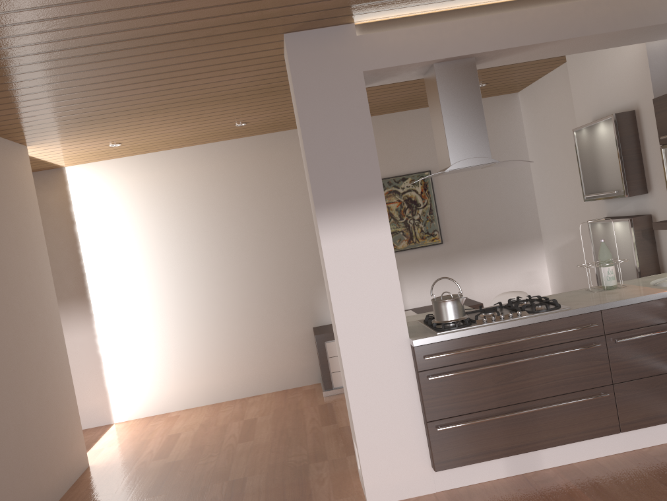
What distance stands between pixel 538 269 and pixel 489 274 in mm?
556

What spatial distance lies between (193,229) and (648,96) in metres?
4.27

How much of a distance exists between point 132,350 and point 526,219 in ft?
14.5

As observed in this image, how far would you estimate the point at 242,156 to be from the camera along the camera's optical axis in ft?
20.1

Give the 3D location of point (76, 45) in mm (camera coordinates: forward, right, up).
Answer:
(2875, -1261, 1008)

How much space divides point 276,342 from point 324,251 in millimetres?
3134

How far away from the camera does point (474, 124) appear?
340 cm

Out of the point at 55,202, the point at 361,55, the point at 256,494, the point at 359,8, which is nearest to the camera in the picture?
the point at 359,8

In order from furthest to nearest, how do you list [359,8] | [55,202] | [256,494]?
[55,202] > [256,494] > [359,8]

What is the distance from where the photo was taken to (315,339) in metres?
6.10

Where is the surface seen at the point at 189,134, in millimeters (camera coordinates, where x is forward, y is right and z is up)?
(5474, -1351, 1086)

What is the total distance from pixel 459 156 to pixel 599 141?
1.62 meters

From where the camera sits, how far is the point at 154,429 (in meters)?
5.62

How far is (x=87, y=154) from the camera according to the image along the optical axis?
18.3ft

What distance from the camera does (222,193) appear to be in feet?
20.1

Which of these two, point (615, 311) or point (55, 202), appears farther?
point (55, 202)

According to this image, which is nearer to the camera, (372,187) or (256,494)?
(372,187)

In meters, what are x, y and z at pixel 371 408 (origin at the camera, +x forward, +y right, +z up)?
(3.32, 0.21, -0.89)

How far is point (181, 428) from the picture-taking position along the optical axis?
5490 mm

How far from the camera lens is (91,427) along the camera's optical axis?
608 cm

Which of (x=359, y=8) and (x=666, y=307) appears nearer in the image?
(x=359, y=8)

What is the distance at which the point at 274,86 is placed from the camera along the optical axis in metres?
4.30

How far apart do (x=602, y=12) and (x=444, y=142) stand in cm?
116
